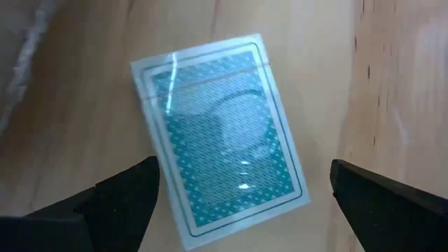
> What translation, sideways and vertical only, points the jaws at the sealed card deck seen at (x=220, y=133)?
About 1.2 centimeters left and 1.8 centimeters up.
